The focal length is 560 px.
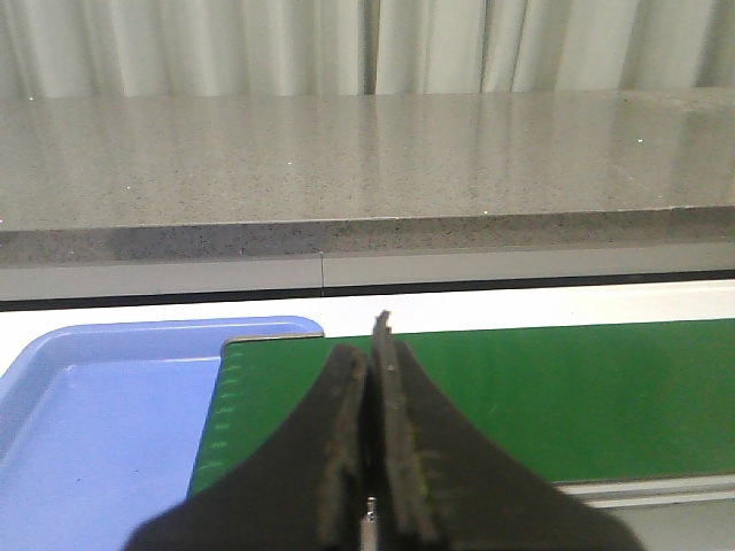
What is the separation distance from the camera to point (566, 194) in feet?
2.11

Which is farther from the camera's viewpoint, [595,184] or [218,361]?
[595,184]

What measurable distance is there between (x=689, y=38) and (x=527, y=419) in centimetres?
114.7

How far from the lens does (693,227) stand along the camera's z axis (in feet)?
2.02

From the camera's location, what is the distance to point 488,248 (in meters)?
0.61

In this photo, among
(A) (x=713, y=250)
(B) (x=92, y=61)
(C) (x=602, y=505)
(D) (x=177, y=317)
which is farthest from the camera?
(B) (x=92, y=61)

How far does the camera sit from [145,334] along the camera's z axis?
515 millimetres

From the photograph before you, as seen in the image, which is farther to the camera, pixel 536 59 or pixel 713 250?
pixel 536 59

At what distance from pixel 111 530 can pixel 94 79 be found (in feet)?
3.36

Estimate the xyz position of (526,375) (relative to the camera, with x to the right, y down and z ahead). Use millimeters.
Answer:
(111, 89, 397)

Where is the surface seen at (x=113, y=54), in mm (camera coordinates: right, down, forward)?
(-502, -385, 1117)

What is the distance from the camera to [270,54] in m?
1.14

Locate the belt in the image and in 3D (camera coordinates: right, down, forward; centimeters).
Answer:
[573,390], at (13.9, 9.5, 38.3)

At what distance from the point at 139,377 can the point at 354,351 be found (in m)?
0.45

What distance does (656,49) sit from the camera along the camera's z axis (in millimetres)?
1229

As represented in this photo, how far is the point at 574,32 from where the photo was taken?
119.0cm

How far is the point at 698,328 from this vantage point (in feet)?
1.45

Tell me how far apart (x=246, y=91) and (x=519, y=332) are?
3.039 feet

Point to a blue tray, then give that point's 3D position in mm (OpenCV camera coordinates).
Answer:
(103, 402), at (-220, 127, 471)
